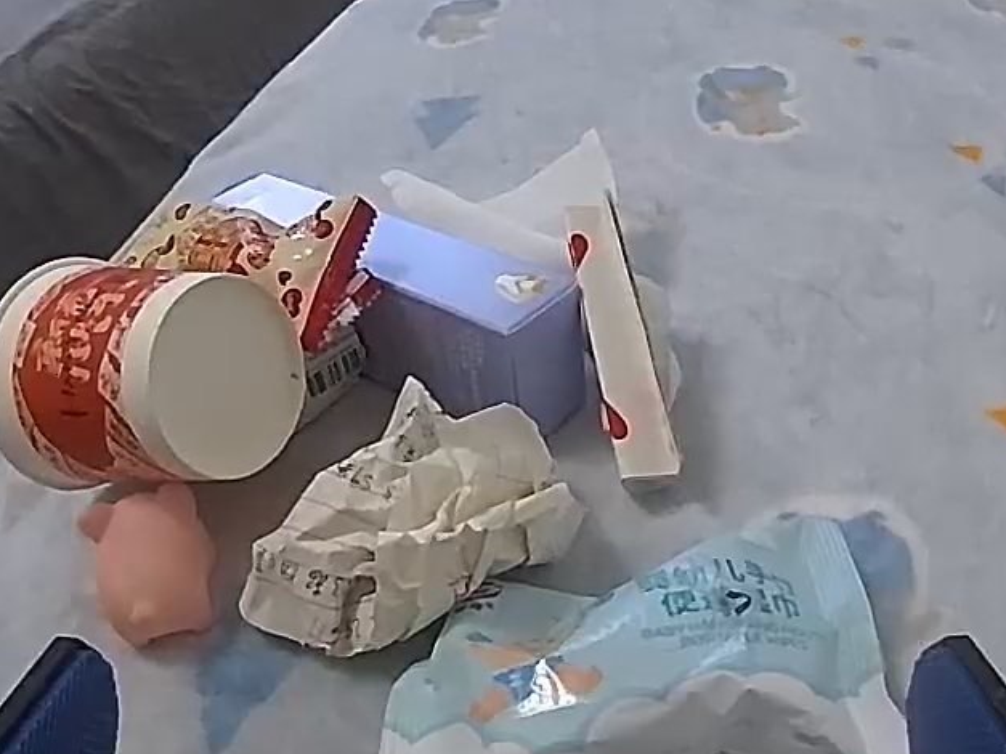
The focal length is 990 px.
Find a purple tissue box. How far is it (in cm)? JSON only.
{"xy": [467, 323], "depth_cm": 27.3}
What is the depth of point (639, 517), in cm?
26.7
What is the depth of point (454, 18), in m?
0.585
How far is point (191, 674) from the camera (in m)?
0.243
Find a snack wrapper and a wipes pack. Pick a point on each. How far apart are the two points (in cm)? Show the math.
Snack wrapper: at (395, 533), depth ≈ 23.0 cm
Wipes pack: at (734, 655), depth ≈ 19.0 cm
Difference in the image plane ≈ 7.5 cm
Depth difference = 23.0 − 19.0 = 4.0 cm
Distance = √(difference in the image plane² + depth difference²) = √(7.5² + 4.0²) = 8.5 cm
